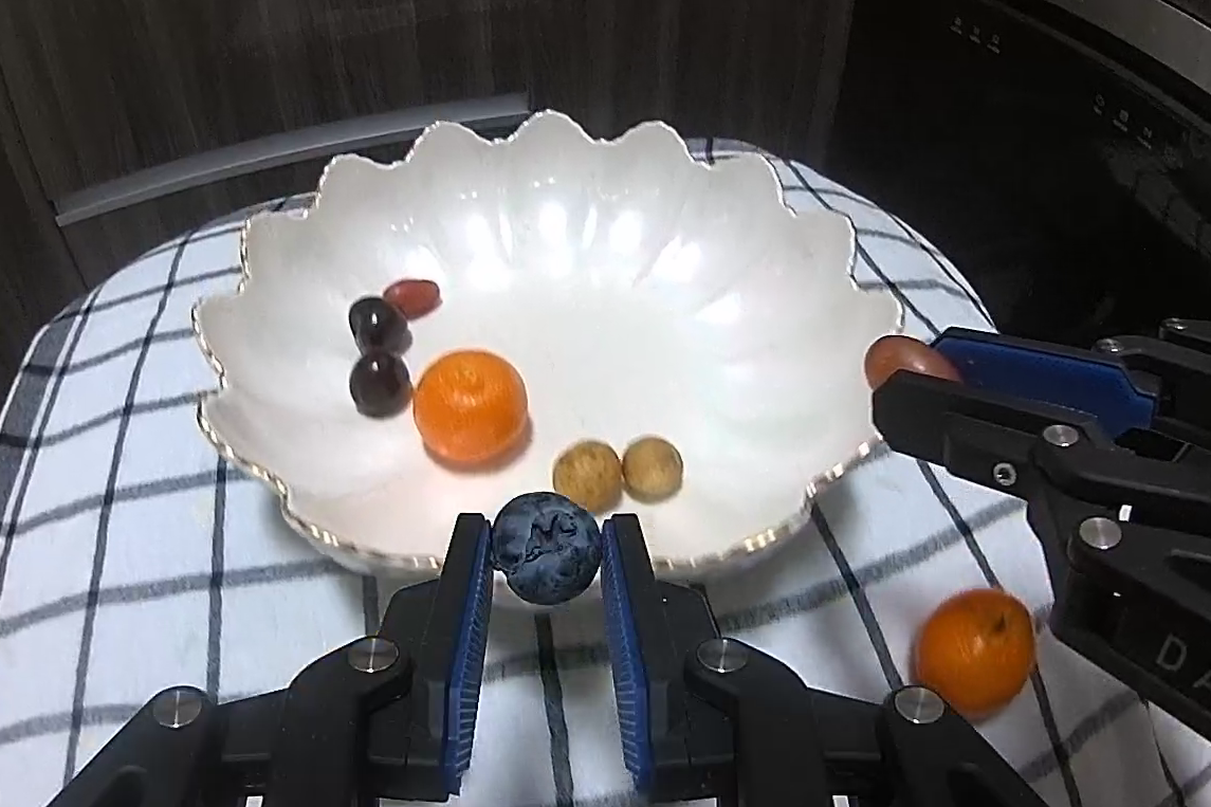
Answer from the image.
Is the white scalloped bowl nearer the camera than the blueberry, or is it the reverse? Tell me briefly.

The blueberry is the nearer one.

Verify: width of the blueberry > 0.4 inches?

yes

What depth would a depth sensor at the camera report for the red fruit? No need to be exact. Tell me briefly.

Estimated at 12 inches.

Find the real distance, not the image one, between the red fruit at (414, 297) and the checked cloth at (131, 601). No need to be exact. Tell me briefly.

I get 8 inches.

